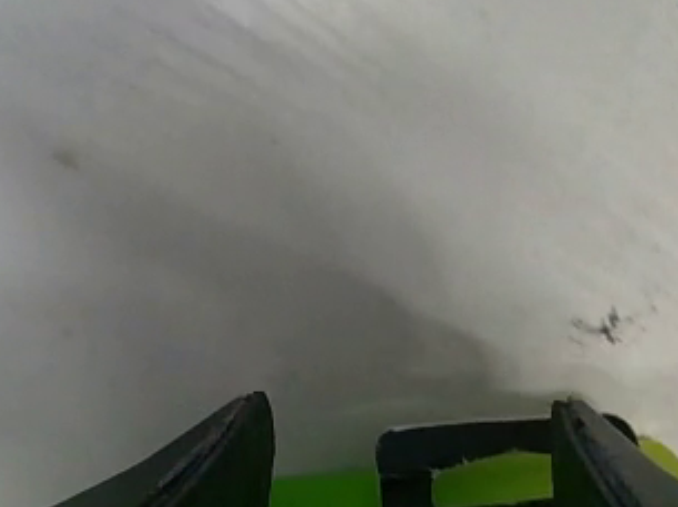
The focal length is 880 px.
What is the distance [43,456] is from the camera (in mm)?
152

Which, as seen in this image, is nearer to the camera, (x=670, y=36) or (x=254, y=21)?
(x=254, y=21)

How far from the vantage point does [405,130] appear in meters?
0.153

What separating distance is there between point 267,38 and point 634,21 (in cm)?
6.8

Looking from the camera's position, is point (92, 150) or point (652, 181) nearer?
point (92, 150)

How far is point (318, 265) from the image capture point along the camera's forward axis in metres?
0.155

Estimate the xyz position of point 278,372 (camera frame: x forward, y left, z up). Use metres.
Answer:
(0.159, 0.010, -0.022)

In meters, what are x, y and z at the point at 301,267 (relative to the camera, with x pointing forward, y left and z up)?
(0.154, 0.006, -0.003)

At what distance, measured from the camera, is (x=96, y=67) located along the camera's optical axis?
137mm

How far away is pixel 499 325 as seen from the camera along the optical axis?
16.9 centimetres

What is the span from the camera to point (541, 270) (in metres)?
0.168

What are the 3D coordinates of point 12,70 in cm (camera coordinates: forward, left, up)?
(13.4, 4.7, 2.6)

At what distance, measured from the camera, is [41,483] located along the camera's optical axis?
0.153 m

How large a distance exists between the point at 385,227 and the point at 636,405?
74 millimetres

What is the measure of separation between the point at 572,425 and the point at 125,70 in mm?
86

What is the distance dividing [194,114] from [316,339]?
1.76 inches

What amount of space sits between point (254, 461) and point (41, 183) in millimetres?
53

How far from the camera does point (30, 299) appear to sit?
0.471ft

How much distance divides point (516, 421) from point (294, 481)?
1.71 inches

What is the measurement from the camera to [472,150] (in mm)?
157

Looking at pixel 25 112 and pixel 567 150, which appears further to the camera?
pixel 567 150
